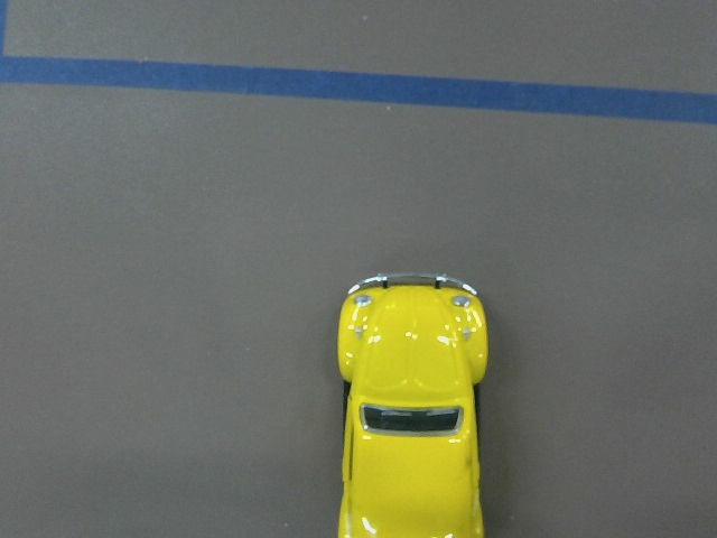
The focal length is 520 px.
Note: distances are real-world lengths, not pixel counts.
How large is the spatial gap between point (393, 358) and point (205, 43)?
0.437ft

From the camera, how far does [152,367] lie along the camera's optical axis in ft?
0.633

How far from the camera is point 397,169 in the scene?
18.5 centimetres

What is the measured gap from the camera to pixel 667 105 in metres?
0.179

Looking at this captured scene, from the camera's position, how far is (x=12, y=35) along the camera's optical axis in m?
0.196

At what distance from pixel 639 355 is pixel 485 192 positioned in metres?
0.078

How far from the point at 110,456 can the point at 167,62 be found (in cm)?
14.8

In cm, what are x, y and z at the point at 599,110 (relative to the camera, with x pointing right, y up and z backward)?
(8.4, 5.6, -18.1)

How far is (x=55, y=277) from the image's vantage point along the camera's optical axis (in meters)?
0.195

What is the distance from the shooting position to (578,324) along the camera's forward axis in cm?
18.2

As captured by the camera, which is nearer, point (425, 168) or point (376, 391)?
point (376, 391)

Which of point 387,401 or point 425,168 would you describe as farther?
point 425,168

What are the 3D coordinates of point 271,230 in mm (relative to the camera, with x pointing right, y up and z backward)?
(-32, 15, -189)

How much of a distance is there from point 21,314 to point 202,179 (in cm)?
8.6

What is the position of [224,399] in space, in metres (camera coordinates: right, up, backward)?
(-0.049, -0.047, -0.191)

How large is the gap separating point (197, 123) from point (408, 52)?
0.264 feet

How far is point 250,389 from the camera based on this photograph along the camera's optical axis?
0.624 ft

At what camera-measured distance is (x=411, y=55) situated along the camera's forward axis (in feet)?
0.607

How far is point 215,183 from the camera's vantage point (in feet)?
0.625

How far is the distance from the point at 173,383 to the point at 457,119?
0.141 metres

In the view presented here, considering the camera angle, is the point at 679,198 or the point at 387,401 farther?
the point at 679,198
